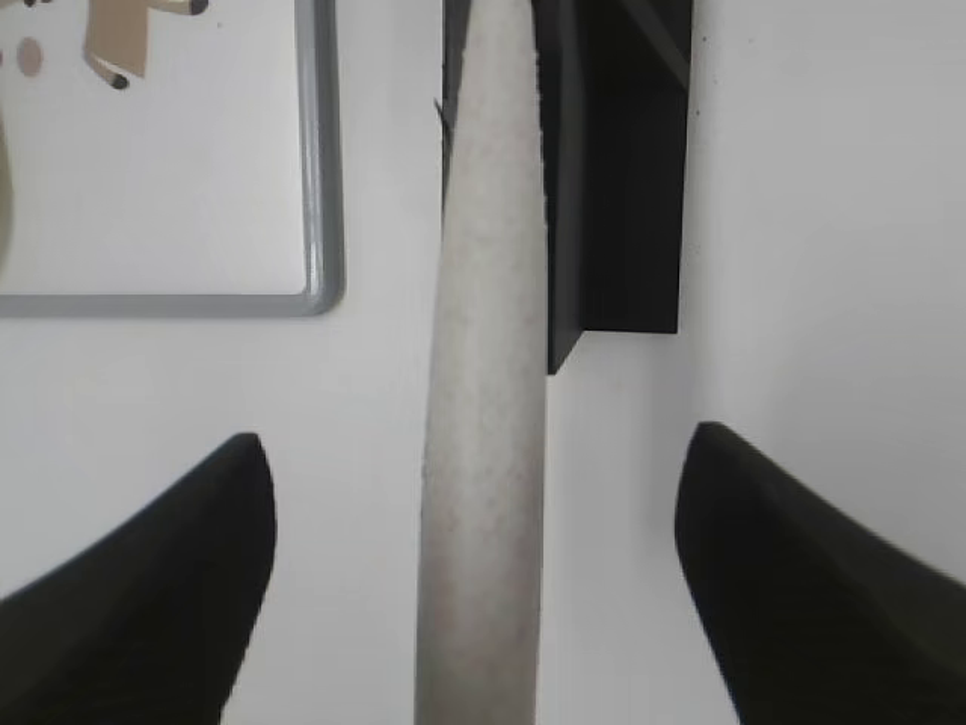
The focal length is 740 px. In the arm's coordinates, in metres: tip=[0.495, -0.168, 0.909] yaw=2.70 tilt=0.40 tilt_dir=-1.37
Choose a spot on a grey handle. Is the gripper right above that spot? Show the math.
Grey handle: at (486, 376)
Where the gripper would land: (478, 490)
Offset right in the picture ≈ 0.004 m
Offset up in the picture ≈ 0.020 m
Picture right, in the arm's axes = (cos(yaw), sin(yaw)) = (cos(2.70), sin(2.70)) = (-0.904, 0.427)
Picture up, in the arm's axes = (-sin(yaw), cos(yaw)) = (-0.427, -0.904)
Move = offset right × picture right + offset up × picture up = 0.004 × (-0.904, 0.427) + 0.020 × (-0.427, -0.904) = (-0.012, -0.016) m
Target = tip + move = (0.495, -0.168) + (-0.012, -0.016) = (0.483, -0.184) m
Distance to move = √((-0.012)² + (-0.016)²) = 0.02000 m
Lined up (within 0.02 m)? 0.02000 ≥ 0.02, so no
